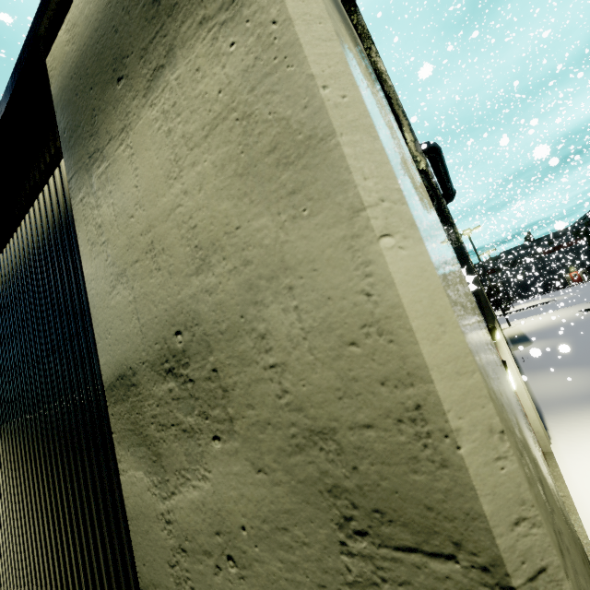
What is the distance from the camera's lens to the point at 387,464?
0.43 meters

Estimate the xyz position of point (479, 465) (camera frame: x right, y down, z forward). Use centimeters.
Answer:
(24, 22, 38)

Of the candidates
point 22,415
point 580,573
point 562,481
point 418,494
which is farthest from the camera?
point 562,481

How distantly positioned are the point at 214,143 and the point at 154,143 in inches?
8.9

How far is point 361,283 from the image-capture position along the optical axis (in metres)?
0.45

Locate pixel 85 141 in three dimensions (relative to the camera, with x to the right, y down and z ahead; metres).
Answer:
(-0.67, -0.49, 0.94)

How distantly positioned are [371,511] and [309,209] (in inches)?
18.8

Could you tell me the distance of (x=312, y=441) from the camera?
19.5 inches

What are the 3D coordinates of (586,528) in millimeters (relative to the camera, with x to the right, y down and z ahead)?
(4099, 3283, 4145)

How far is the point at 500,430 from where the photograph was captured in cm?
39

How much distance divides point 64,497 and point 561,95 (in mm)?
19340

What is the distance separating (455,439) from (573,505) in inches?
275

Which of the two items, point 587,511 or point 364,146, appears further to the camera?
point 587,511

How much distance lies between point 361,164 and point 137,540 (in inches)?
41.7

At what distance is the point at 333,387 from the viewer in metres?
0.47

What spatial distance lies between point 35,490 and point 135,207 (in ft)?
6.83

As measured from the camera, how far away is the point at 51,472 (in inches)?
65.2

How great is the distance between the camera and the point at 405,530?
0.41 m

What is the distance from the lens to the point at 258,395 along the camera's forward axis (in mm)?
558

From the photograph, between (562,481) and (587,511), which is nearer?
(587,511)

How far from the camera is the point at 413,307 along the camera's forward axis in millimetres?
415

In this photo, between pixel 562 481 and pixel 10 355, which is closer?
pixel 10 355

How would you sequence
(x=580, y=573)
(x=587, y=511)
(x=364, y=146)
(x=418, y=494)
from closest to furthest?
1. (x=418, y=494)
2. (x=364, y=146)
3. (x=580, y=573)
4. (x=587, y=511)
